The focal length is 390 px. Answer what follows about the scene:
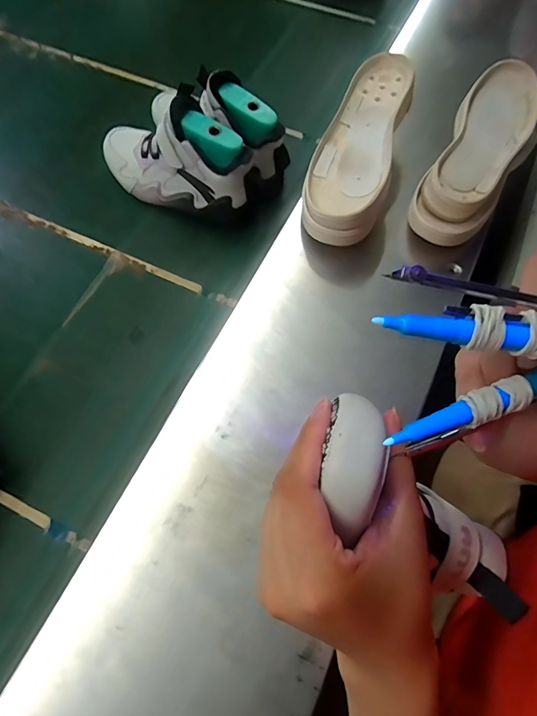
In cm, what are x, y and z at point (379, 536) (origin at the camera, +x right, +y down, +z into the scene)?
(5.1, 8.2, 17.5)

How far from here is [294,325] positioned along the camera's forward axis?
0.45 metres

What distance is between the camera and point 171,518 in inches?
14.56

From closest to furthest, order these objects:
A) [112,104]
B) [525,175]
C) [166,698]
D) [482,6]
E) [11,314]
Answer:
[166,698]
[11,314]
[525,175]
[112,104]
[482,6]

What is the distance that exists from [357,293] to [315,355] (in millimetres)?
100

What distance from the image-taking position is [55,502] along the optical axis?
405mm

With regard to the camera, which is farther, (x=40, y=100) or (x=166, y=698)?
(x=40, y=100)

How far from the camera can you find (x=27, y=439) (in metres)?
0.43

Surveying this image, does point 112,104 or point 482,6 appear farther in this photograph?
point 482,6

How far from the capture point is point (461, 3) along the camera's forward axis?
981mm

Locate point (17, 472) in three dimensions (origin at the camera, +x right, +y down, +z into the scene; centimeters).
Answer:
(-26.6, 12.4, 41.7)

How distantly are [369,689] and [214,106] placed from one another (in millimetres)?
569

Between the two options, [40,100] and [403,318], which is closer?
[403,318]

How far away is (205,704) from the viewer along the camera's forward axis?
311 mm

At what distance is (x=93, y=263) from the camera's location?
1.720ft

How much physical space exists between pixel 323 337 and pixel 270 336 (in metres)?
0.06

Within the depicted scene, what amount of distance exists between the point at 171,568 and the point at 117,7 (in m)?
0.98

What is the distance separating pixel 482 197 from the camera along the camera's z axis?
0.46 metres

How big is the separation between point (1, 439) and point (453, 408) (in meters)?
0.46

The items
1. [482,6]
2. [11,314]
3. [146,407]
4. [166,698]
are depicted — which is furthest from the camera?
[482,6]

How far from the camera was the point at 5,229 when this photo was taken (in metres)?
0.54

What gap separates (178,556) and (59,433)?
196mm

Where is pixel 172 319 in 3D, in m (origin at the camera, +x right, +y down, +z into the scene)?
(-0.117, -0.045, 0.489)
